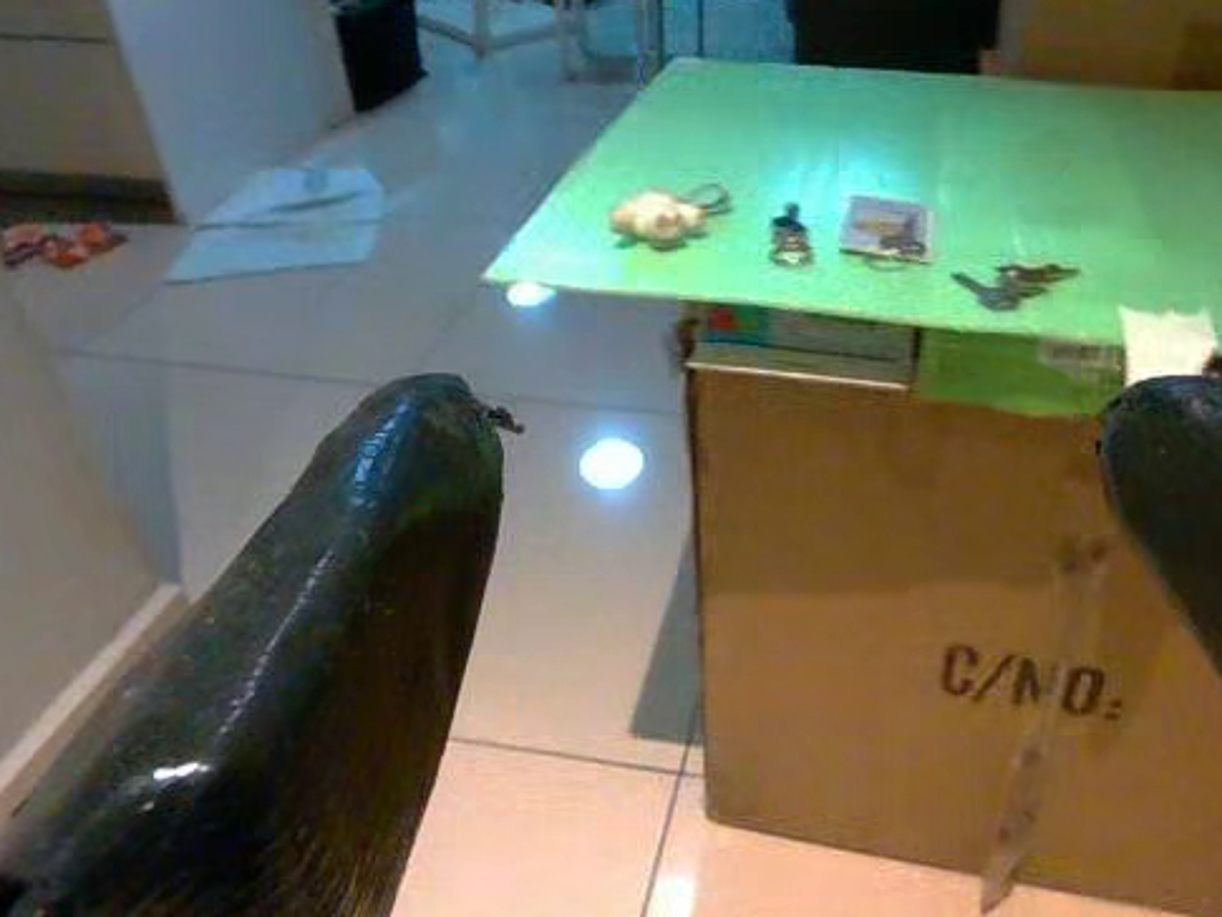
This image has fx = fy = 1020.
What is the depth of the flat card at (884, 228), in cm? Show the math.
Actual span ≈ 5.1 cm
Opposite edges: (842, 223), (929, 234)
Span in pixels = √((929 - 842)² + (234 - 223)²) = 88 px
Distance from the camera = focal length · actual span / span in pixels = 1020 · 5.1 / 88 = 59.1 cm
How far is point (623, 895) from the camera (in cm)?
84.9
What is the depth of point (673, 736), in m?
0.964
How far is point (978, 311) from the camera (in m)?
0.509
